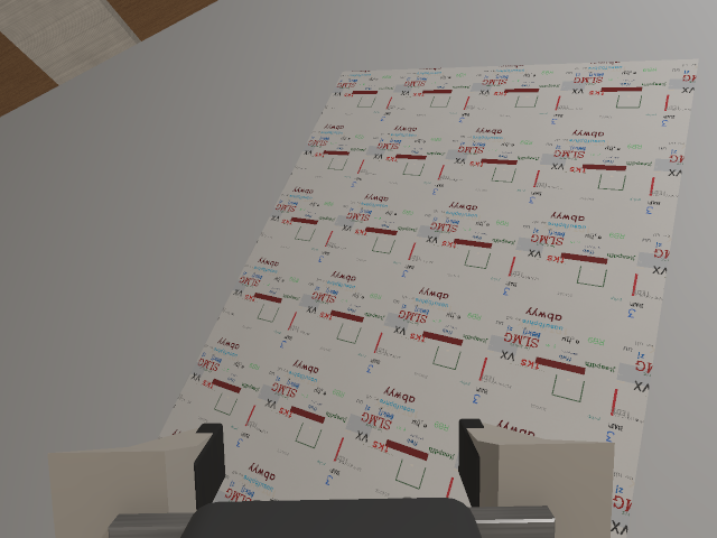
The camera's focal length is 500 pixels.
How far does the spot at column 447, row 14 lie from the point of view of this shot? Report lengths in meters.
0.339 m

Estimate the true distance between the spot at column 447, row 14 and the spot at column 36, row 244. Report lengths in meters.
0.344 m

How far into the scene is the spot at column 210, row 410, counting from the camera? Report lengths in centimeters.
25.4 cm

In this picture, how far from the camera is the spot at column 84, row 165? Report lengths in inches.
16.4 in

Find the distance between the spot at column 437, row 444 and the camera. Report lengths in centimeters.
20.6 cm

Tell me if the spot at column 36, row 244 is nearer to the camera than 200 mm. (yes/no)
No

